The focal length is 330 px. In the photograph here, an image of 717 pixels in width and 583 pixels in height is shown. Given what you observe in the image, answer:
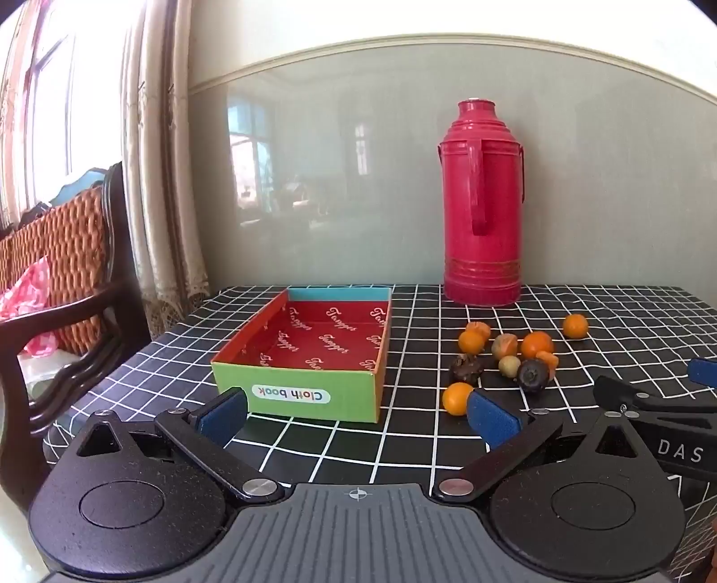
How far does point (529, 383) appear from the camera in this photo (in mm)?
304

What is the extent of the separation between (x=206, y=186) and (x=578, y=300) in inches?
33.84

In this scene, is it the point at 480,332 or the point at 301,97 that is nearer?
the point at 480,332

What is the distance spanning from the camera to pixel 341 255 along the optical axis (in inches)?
28.30

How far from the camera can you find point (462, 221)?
1.686 ft

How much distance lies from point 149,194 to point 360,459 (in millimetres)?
681

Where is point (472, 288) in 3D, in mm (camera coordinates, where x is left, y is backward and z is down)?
(-191, -542, -35)

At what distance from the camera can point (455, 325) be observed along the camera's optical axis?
483 mm

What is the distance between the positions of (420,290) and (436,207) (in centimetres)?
17.2

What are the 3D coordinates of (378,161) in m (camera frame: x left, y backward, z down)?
(-0.042, -0.635, -0.300)

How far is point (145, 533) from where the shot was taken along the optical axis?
0.128 feet

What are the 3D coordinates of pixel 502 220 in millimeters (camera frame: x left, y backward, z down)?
(-231, -491, -143)

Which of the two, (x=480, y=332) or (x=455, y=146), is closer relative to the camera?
(x=480, y=332)

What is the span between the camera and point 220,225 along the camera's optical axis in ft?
2.477

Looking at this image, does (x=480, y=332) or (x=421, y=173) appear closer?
(x=480, y=332)

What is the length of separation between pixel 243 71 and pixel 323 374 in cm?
74.5

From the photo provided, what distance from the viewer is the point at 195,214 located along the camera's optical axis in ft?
2.280

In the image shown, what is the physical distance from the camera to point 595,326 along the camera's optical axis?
0.426 meters

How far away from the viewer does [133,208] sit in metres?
0.609

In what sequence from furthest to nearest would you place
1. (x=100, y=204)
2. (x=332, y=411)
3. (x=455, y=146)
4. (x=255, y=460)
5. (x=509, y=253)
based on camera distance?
(x=100, y=204)
(x=509, y=253)
(x=455, y=146)
(x=332, y=411)
(x=255, y=460)

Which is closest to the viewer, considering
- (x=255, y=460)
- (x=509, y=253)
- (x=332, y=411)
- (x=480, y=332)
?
(x=255, y=460)

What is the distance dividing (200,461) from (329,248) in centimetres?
67.4

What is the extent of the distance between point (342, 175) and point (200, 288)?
0.419 m
